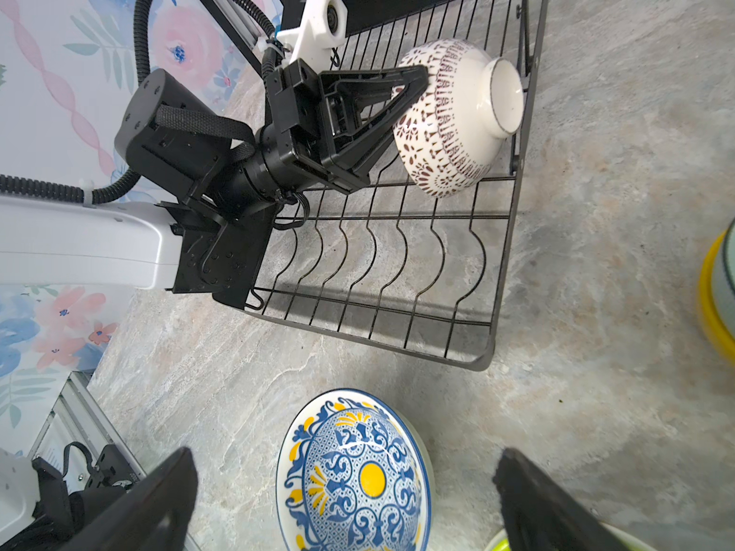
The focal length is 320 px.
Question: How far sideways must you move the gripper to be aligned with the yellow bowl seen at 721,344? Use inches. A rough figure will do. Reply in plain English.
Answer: The lateral shift required before the jaws line up with the yellow bowl seen at 721,344 is 8 in to the right.

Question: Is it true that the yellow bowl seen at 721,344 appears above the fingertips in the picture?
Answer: Yes.

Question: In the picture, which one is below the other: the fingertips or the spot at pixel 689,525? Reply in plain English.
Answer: In the picture, the spot at pixel 689,525 is below the fingertips.

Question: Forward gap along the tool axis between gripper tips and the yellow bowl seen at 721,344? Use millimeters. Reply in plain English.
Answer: The yellow bowl seen at 721,344 lies ahead of the gripper tips, along the gripper axis, by 82 mm.

